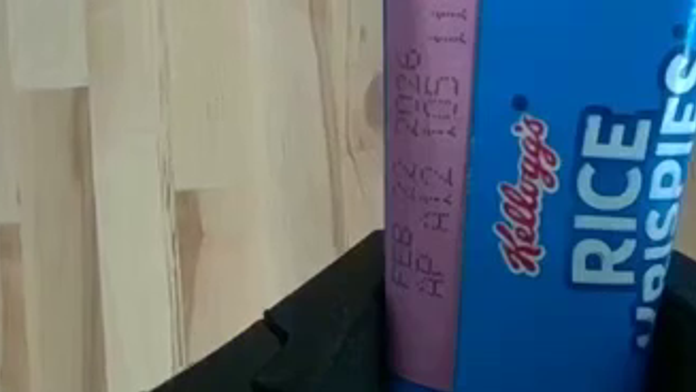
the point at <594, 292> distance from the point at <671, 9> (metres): 0.032
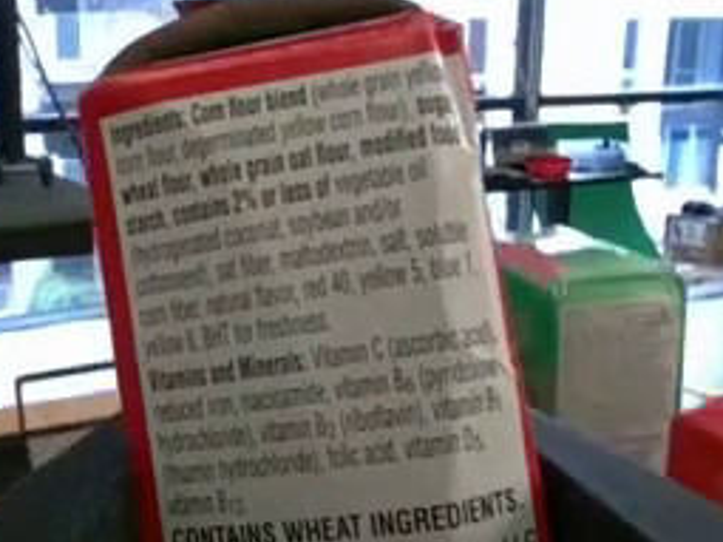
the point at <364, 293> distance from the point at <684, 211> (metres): 5.021
